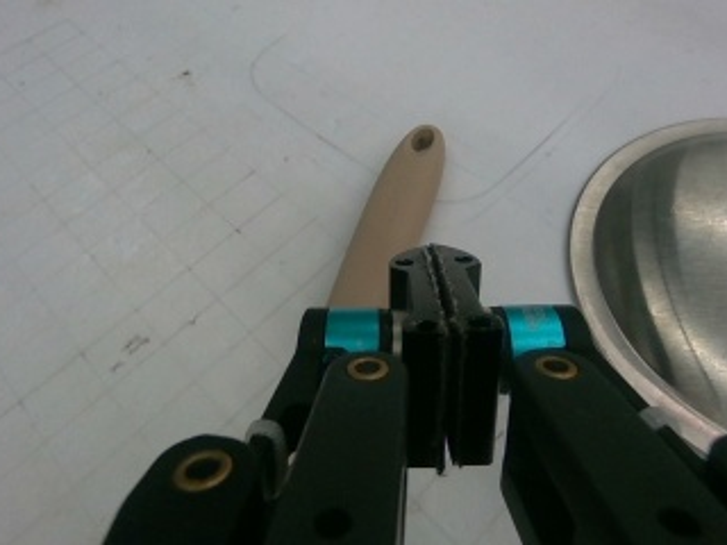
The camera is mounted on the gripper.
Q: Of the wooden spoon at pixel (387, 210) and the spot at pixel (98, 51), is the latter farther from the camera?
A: yes
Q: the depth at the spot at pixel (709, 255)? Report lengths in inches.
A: roughly 6.3 in
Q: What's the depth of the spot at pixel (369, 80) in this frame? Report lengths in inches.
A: roughly 9.2 in
